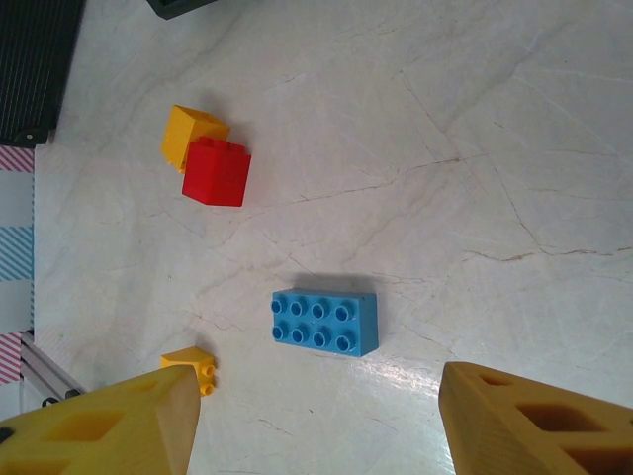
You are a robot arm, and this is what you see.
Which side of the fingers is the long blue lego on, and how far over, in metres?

0.006 meters to the right.

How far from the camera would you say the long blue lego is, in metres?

Approx. 0.218 meters.

